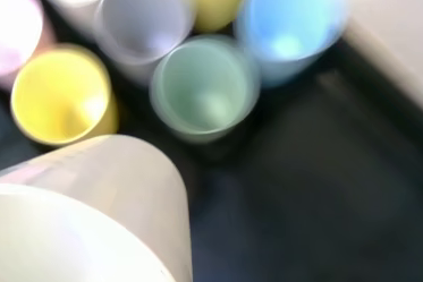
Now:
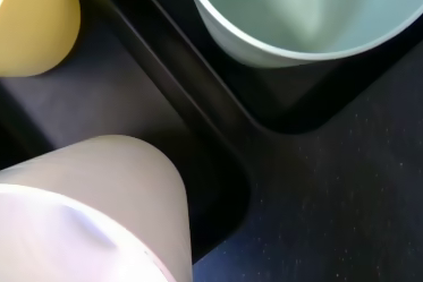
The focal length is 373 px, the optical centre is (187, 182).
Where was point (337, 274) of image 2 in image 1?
[248, 246]
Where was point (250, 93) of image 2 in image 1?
[195, 156]
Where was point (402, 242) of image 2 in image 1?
[279, 227]
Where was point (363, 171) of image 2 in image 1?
[254, 191]
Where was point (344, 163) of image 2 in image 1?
[244, 187]
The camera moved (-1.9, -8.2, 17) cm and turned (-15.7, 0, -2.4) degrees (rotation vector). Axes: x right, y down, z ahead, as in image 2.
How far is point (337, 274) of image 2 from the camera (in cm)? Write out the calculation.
Same point in image 1: (248, 246)
Lens distortion: small
With the camera's turn undone = (248, 246) rotated by (15.7, 0, 2.4) degrees = (247, 146)
Shift in y = 146 − 274 = -128 px
Pixels from centre = 146 − 182 = -36 px
Depth = (focal length × move down − pixels from centre × move ahead) / shift = (373 × (-8.2) − (-36) × 17) / (-128) = (-3058.6 − (-612)) / (-128) = -2446.6 / (-128) = 19.1 cm
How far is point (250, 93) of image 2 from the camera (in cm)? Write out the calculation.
Same point in image 1: (195, 156)
Lens distortion: small
With the camera's turn undone = (195, 156) rotated by (15.7, 0, 2.4) degrees = (199, 49)
Shift in x = 199 − 250 = -51 px
Pixels from centre = 199 − 187 = 12 px
Depth = (focal length × move right − pixels from centre × move ahead) / shift = (373 × (-1.9) − 12 × 17) / (-51) = (-708.7 − 204) / (-51) = -912.7 / (-51) = 17.9 cm
